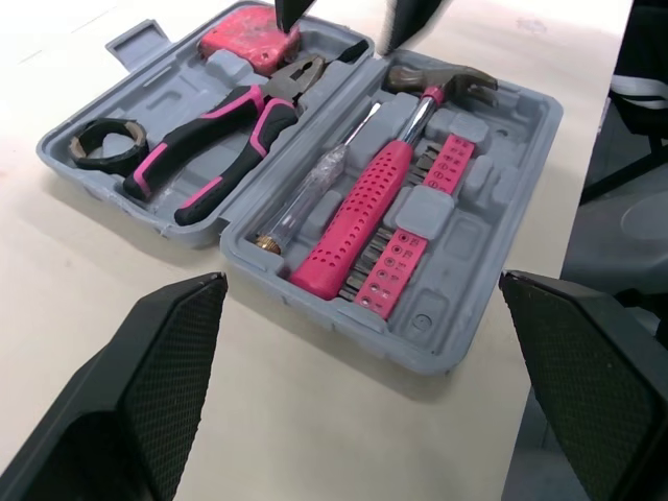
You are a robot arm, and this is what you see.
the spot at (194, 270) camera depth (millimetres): 199
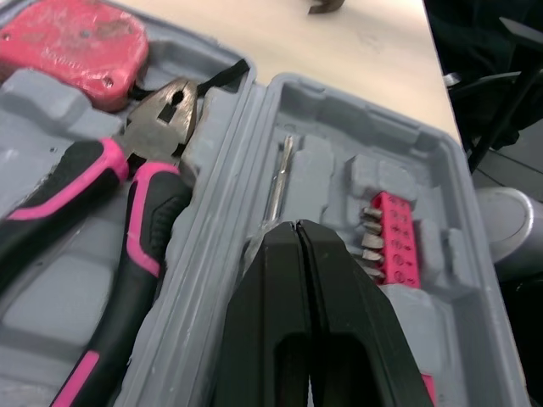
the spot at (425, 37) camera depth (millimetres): 321
